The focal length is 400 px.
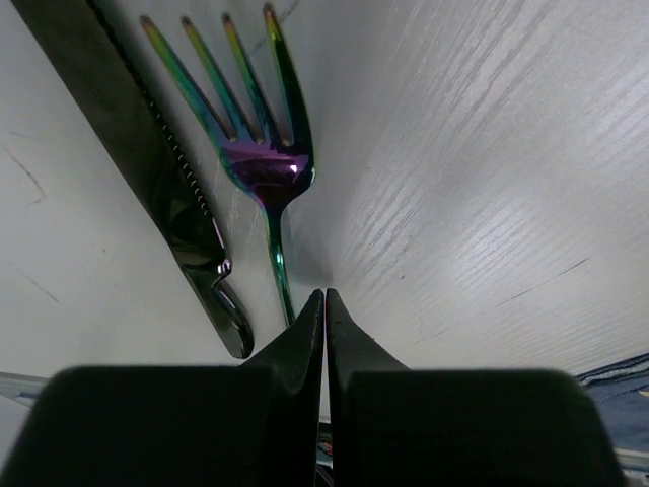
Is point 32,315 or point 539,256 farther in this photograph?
point 32,315

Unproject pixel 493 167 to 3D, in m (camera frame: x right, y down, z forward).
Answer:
(0.039, -0.019, 0.094)

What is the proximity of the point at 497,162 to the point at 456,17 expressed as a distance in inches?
1.46

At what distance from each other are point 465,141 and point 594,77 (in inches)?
0.99

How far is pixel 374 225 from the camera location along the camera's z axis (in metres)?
0.12

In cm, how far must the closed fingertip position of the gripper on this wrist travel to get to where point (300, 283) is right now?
1.0

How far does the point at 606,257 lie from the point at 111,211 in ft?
0.50

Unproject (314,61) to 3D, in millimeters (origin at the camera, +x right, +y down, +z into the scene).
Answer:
(-2, -35, 74)

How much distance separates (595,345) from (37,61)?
225mm

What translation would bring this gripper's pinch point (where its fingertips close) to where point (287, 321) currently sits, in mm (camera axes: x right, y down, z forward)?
(-16, 16, 29)

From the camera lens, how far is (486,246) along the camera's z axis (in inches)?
4.76

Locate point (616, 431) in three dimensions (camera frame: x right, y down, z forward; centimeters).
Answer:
(21.0, 13.5, 28.6)

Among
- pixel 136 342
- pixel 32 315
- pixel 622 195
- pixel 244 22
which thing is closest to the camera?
pixel 244 22

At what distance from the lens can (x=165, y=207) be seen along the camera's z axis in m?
0.11

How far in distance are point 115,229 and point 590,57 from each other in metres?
0.13

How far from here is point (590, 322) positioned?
16.1cm

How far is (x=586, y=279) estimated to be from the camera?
5.21 inches

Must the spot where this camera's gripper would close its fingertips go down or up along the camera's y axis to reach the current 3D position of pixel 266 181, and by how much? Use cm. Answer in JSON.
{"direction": "up", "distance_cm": 3.4}

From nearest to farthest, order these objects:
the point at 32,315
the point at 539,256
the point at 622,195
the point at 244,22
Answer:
the point at 244,22 → the point at 622,195 → the point at 539,256 → the point at 32,315

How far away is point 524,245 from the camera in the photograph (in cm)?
11.9

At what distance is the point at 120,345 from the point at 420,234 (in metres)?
0.21

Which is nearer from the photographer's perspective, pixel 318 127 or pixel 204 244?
pixel 318 127

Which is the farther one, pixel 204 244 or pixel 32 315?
pixel 32 315

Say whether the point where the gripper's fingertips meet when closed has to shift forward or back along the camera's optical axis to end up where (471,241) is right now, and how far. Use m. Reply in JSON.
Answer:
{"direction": "back", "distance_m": 0.030}

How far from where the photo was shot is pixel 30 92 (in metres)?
0.09

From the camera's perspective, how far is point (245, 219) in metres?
0.12

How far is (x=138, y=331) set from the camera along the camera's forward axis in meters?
0.21
